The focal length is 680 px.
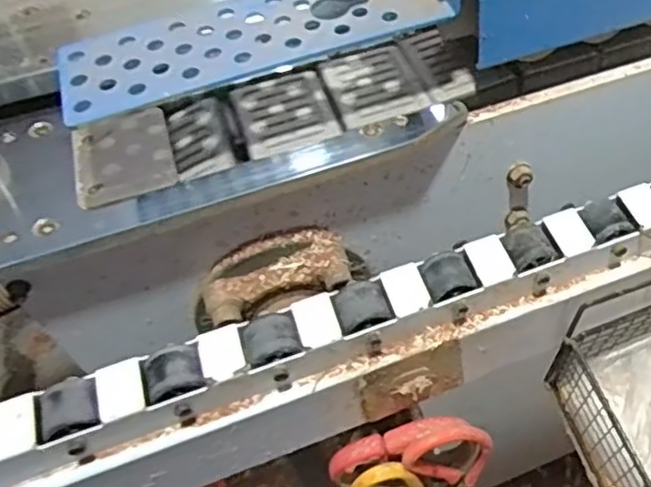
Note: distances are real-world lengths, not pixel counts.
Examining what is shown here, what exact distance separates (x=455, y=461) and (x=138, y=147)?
307 millimetres

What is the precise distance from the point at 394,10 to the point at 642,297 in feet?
0.788

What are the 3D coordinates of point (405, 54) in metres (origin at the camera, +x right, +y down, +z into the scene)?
(0.060, -0.137, 0.495)

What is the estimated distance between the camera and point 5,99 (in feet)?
1.699

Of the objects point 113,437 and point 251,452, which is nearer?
point 113,437

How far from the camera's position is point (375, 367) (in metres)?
0.377

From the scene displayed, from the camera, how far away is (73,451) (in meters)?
0.360

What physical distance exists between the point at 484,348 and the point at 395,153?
0.137 metres

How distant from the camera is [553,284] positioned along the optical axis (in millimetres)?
379

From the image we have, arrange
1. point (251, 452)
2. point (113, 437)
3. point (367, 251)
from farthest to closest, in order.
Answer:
point (367, 251), point (251, 452), point (113, 437)

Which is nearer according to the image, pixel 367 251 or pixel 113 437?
pixel 113 437

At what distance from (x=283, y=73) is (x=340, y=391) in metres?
0.235

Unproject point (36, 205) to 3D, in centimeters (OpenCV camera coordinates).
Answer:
(-16.9, -2.3, 46.2)

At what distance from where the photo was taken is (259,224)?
0.476 meters

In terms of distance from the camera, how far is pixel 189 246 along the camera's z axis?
1.531 ft

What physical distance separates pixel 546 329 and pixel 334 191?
6.64 inches

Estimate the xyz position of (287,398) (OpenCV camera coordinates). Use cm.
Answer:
(-1.7, 8.3, 37.6)

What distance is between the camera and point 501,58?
42.6 cm

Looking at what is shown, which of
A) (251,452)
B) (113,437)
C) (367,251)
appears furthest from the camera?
(367,251)

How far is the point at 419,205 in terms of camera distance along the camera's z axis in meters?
0.503

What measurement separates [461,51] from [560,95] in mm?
76

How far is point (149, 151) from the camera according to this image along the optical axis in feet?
1.563
